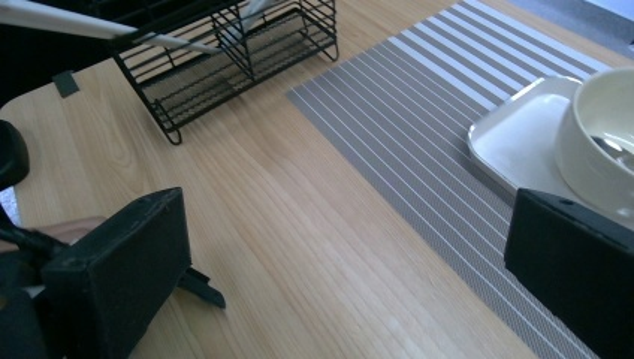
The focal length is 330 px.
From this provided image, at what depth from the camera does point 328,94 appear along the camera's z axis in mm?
349

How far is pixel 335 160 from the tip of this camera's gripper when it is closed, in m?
0.19

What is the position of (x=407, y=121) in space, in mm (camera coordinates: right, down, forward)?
(90, -56, 322)

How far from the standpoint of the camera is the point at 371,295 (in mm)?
236

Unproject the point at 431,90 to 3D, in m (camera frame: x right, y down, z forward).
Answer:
(0.122, -0.094, 0.343)

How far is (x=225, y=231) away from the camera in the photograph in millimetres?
271

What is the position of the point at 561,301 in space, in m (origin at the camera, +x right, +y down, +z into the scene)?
(0.054, 0.027, 0.072)

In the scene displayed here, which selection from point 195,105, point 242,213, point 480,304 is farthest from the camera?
point 195,105

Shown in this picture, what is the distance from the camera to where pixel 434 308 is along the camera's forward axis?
0.750ft

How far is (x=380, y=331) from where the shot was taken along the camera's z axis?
0.22 metres

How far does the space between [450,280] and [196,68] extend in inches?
13.68

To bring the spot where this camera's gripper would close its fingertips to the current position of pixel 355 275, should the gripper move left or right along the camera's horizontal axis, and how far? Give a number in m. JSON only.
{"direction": "right", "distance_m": 0.020}

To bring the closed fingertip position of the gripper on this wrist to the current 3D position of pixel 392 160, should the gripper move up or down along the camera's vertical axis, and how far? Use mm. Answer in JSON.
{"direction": "up", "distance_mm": 23}

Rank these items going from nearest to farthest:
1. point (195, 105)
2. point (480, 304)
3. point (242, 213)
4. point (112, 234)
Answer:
point (112, 234) → point (480, 304) → point (242, 213) → point (195, 105)

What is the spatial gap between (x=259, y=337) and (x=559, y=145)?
27.0 centimetres

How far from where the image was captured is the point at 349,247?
0.841 ft

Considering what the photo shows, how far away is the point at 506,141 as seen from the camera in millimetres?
300

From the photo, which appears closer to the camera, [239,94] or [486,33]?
[239,94]

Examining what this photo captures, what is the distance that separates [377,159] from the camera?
30.0 centimetres

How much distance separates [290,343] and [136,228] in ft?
0.62

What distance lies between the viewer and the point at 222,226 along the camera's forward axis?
0.896 ft

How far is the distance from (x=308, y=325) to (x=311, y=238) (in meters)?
0.07

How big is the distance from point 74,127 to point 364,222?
0.32 meters

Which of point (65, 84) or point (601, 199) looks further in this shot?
point (65, 84)

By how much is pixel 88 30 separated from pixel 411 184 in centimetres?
25.6

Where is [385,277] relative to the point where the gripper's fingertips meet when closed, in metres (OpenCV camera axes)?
(0.042, 0.067, 0.130)

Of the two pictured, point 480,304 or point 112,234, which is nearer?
point 112,234
